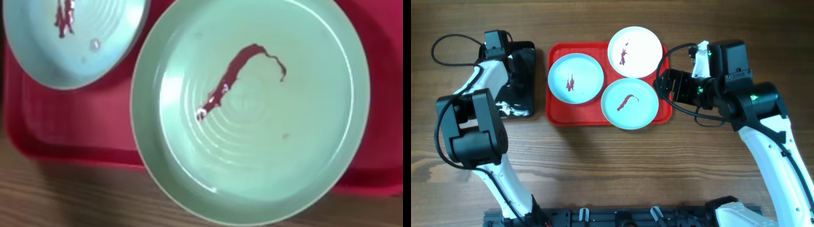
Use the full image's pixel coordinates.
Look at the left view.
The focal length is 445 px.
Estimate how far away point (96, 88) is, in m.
0.420
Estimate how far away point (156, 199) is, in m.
0.385
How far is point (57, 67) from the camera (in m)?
0.436
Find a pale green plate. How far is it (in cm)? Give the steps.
Location: (250, 95)
Edge pixels: (131, 98), (366, 98)
Size in the image = 366 − 131 = 235 px
True size ≈ 18.1 cm
Depth = focal length × true size ÷ size in the image = 445 × 18.1 ÷ 235 = 34.3 cm
